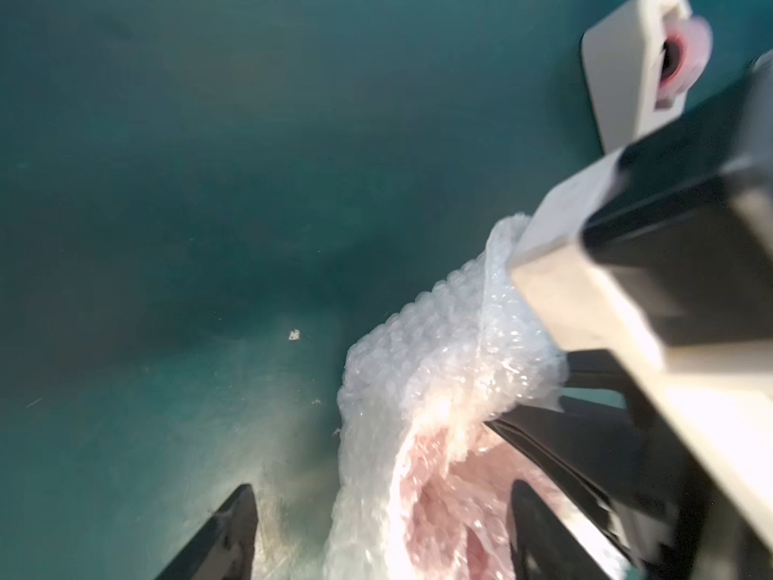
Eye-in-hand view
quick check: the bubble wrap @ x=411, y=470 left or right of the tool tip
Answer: right
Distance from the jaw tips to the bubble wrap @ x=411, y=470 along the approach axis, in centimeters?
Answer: 3.4
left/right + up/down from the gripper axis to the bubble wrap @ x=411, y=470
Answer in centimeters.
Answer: 1.1 to the right / 4.9 down
